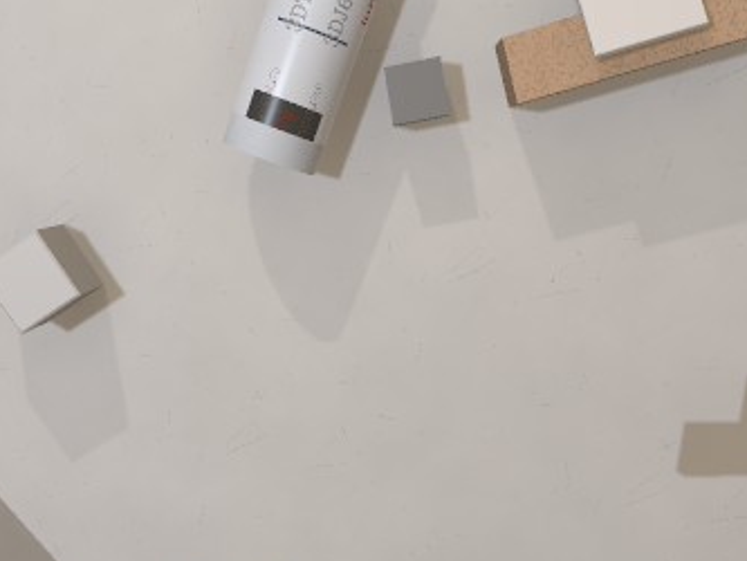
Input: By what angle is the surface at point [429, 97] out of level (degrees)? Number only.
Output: 0
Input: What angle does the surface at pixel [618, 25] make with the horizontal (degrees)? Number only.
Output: 19
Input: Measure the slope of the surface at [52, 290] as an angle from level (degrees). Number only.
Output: 0
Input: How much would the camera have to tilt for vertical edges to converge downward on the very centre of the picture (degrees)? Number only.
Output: 8
